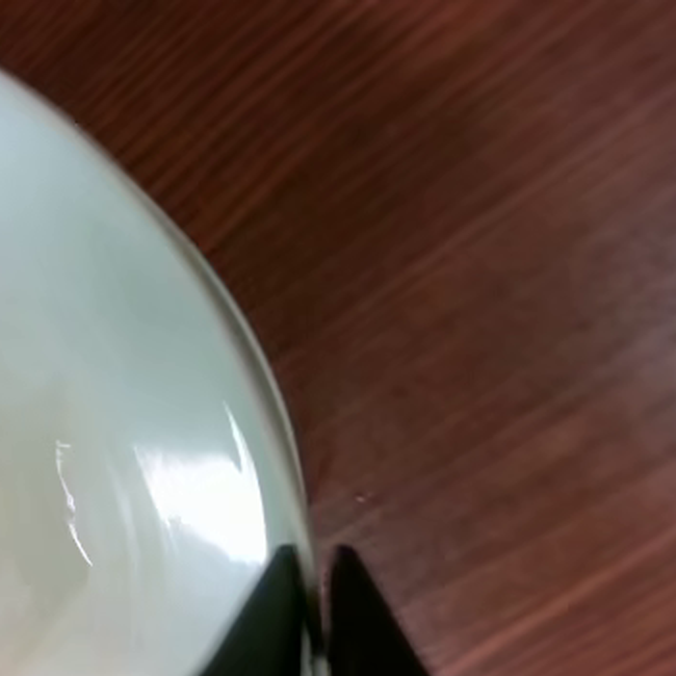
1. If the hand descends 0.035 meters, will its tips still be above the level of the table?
Yes.
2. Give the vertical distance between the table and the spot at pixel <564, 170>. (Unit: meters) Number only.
0.000
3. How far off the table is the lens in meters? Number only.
0.139
